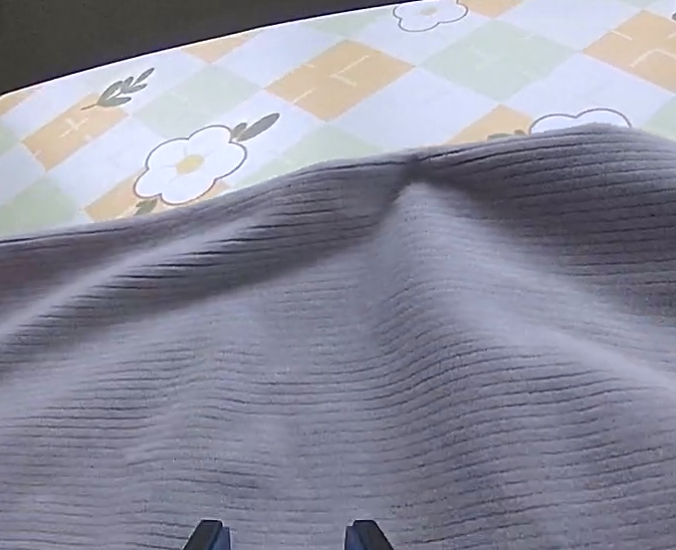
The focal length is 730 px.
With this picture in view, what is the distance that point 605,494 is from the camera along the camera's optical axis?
0.17 meters

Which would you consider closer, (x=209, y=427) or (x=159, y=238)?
(x=209, y=427)

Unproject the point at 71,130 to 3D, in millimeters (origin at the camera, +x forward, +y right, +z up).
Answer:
(404, -152, 86)

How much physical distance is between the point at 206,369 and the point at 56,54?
1060 mm

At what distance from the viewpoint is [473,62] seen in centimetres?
34.3

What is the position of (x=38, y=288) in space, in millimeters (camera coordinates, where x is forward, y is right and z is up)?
(282, -120, -4)

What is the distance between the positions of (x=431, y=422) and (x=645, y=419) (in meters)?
0.06

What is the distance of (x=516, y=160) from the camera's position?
237 mm

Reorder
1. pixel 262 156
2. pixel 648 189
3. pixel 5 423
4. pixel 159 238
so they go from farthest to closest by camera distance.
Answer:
pixel 262 156 > pixel 159 238 > pixel 5 423 > pixel 648 189

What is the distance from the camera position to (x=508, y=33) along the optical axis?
0.35 meters

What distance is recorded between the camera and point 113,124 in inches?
15.44

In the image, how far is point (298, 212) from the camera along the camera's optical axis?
257mm

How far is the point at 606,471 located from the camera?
176 millimetres

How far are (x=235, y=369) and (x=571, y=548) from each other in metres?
0.12

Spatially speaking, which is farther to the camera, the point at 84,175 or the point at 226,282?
the point at 84,175

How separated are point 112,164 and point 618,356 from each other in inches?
10.55

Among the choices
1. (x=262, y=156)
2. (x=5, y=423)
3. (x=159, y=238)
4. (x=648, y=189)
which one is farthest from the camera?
(x=262, y=156)

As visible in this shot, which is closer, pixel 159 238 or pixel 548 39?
pixel 159 238

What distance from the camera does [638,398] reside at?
0.18 m

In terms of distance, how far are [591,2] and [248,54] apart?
7.42 inches

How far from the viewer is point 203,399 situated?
23.1 cm

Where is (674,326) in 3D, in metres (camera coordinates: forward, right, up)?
(0.206, 0.101, -0.013)

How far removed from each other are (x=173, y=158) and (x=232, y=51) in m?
0.09
